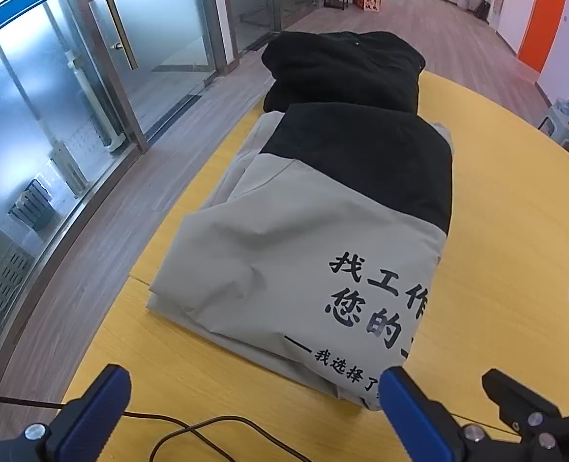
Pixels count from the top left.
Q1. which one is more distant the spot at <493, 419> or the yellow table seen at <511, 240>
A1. The more distant is the yellow table seen at <511, 240>.

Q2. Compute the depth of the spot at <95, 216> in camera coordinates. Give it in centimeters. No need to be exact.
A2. About 156 centimeters.

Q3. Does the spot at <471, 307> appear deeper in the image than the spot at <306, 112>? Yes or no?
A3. no

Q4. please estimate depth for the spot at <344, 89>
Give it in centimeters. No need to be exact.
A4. 45 centimeters, roughly.

